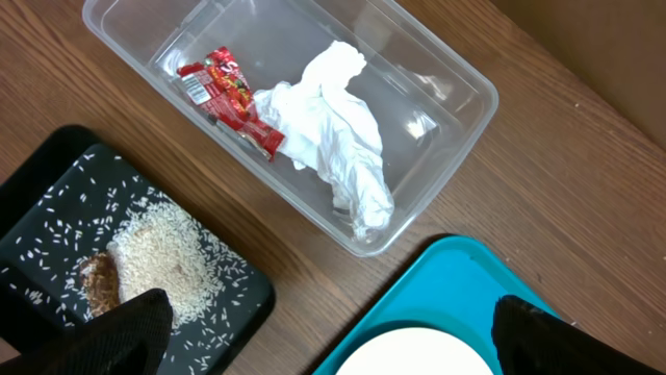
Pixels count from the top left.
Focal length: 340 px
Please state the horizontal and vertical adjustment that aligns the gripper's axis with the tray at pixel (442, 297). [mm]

Right 119 mm, then down 197 mm

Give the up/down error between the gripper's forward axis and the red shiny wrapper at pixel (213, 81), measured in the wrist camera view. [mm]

Up 19 mm

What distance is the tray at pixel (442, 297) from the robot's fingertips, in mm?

310 mm

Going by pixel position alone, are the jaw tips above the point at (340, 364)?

Yes

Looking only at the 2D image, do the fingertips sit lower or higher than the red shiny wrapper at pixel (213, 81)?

Lower

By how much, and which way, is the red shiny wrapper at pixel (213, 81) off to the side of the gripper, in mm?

Left 123 mm

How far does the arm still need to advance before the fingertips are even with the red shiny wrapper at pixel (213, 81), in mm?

286 mm

